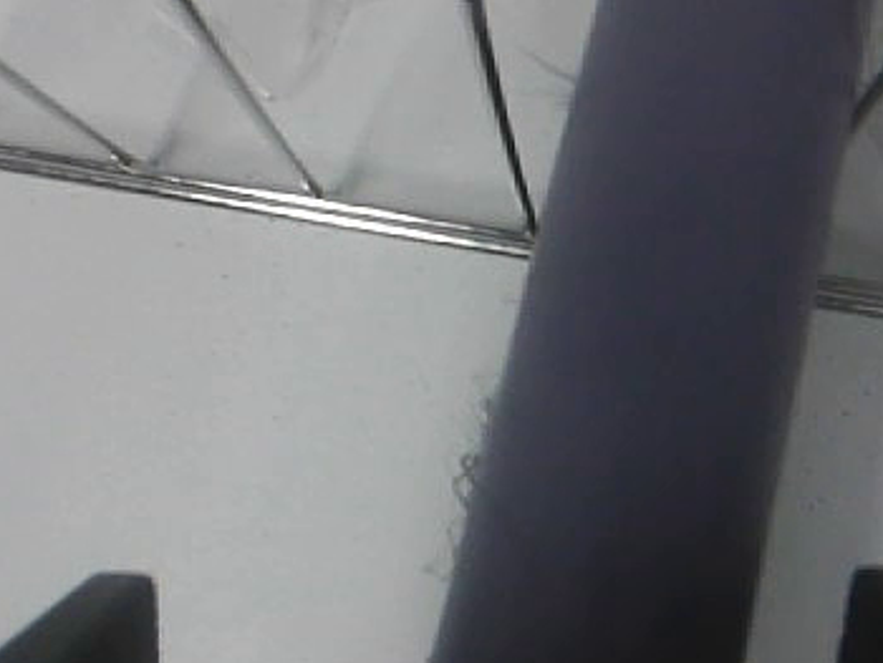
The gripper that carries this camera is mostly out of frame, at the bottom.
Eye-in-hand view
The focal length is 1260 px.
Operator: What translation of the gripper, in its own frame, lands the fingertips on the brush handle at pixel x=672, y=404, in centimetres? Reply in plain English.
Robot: I'd say 1.7 cm to the right, 2.3 cm up and 0.9 cm forward.
